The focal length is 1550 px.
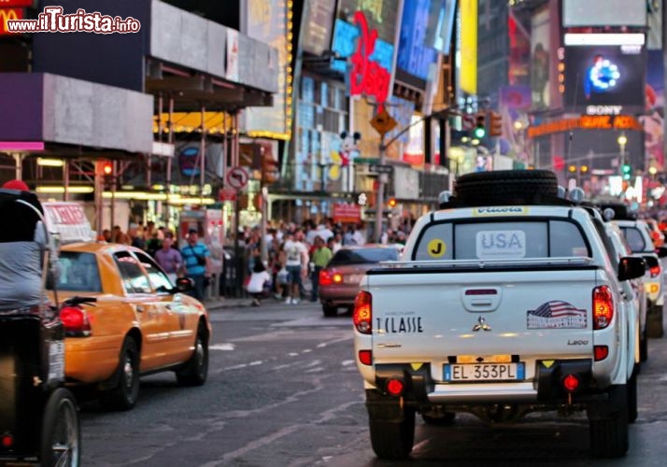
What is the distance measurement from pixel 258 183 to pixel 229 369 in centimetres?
4046

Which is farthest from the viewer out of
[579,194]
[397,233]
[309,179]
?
[309,179]

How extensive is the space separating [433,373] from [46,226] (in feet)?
9.52

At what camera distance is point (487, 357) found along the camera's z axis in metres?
10.4

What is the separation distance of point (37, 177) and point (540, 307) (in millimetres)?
29300

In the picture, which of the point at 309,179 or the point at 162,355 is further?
the point at 309,179

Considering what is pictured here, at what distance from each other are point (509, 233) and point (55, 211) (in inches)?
504

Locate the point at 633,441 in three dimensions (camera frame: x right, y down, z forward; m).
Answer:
(2.31, 1.60, 11.97)

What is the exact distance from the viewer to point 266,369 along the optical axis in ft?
63.0

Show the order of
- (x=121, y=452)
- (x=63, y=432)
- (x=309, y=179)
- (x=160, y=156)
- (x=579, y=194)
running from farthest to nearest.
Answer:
(x=309, y=179) > (x=160, y=156) > (x=579, y=194) > (x=121, y=452) > (x=63, y=432)

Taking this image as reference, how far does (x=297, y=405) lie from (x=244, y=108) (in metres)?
36.5

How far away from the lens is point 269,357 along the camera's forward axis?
2114cm

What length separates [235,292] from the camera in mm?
40688

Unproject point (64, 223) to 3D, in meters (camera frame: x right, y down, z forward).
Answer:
(-4.09, -0.15, 23.66)

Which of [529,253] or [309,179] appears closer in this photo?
[529,253]

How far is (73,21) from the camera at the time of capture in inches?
1510

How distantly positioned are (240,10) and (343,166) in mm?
15671

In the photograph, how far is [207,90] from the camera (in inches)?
1694

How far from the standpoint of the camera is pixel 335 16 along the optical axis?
70.8 m

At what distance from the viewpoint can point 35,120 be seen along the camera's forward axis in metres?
32.4

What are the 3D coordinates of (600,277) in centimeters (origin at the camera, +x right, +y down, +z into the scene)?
(177, 29, 1031)

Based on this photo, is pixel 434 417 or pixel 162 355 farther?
pixel 162 355

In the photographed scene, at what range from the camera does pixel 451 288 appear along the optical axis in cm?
1047
